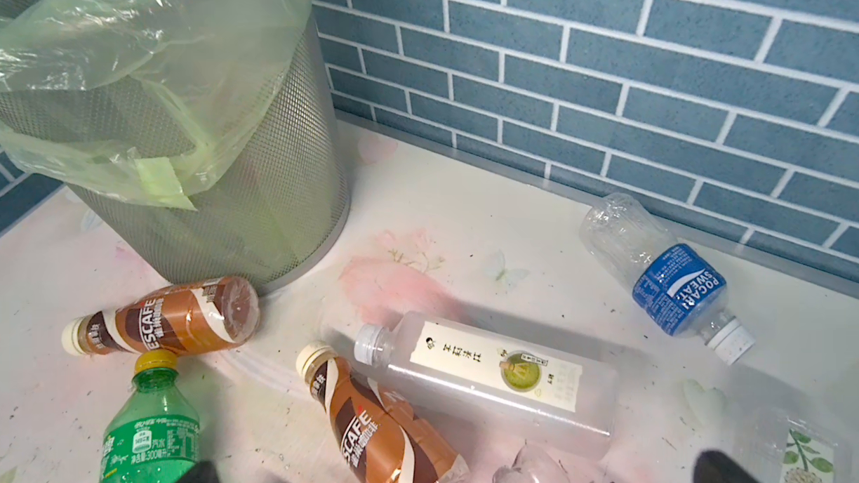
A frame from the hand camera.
**Moving leftward in the image from the brown bottle at x=198, y=316, is the gripper heading toward or away from the white-labelled bottle at x=540, y=392?**
Away from.

**If the image were displayed upside down on a monitor, which of the brown bottle at x=198, y=316 or the white-labelled bottle at x=540, y=392 would a viewer see further down the screen?**
The brown bottle.

**To drag a cursor across this photo from the beige cap at x=316, y=349 to the white-labelled bottle at x=540, y=392, which way would you move the mouse, right or left?**
Right.

